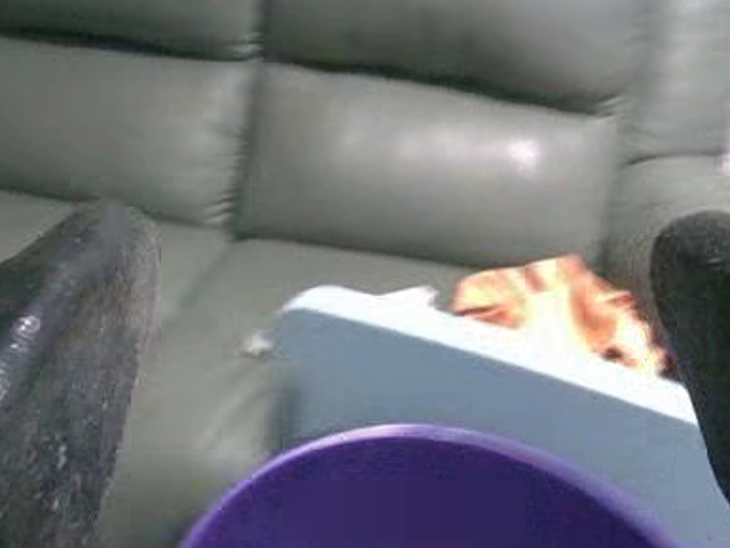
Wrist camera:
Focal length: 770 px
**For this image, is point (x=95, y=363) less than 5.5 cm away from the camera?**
no

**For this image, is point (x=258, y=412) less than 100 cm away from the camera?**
yes

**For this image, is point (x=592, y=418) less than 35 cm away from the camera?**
no

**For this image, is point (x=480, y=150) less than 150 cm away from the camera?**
yes

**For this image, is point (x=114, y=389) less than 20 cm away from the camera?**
yes

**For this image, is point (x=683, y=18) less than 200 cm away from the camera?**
yes

